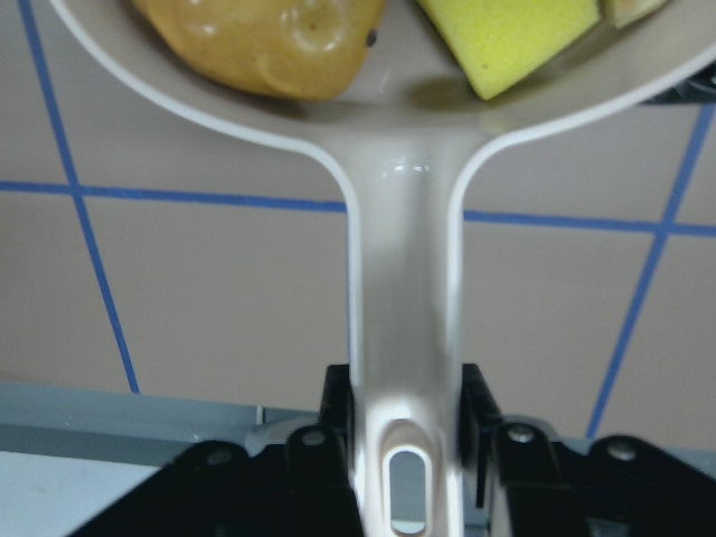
- Which is farther out, pixel (544,55) or pixel (590,267)?
- pixel (590,267)
- If you measured from the camera, how much farther would pixel (16,358) be than pixel (198,20)? No need to be exact.
- approx. 15 inches
- Tell me how far into the scene pixel (327,91) sits, measured from the camera. No need to be exact.
- approx. 7 inches
